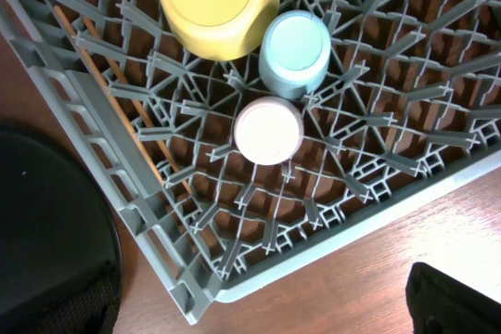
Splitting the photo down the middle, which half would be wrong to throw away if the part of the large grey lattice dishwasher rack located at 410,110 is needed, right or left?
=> Right.
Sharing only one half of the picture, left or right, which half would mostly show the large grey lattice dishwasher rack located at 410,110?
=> Right.
